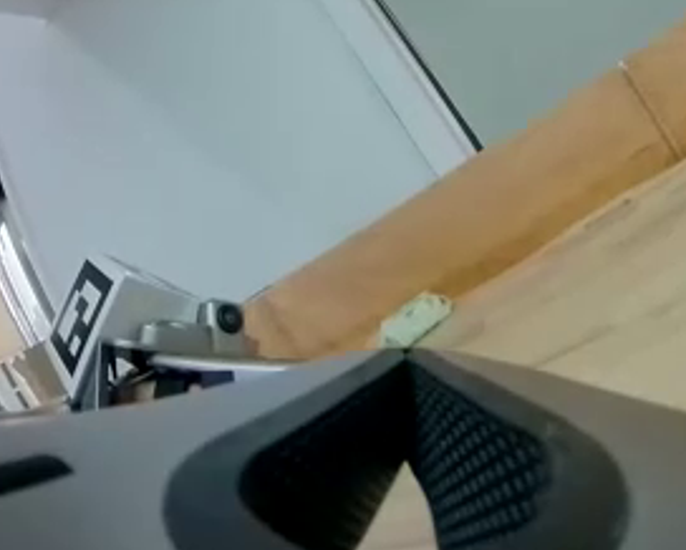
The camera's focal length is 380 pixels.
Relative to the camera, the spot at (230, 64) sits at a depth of 1039mm.
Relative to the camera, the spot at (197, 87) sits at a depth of 1117mm.
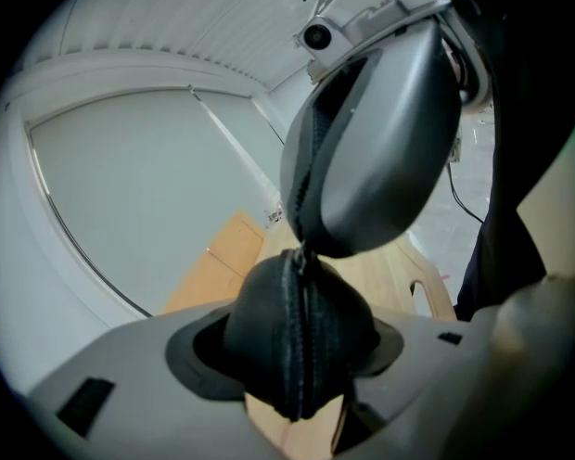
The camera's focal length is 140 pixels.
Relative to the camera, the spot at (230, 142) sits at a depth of 1462mm.
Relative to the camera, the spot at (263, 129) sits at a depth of 2329mm.
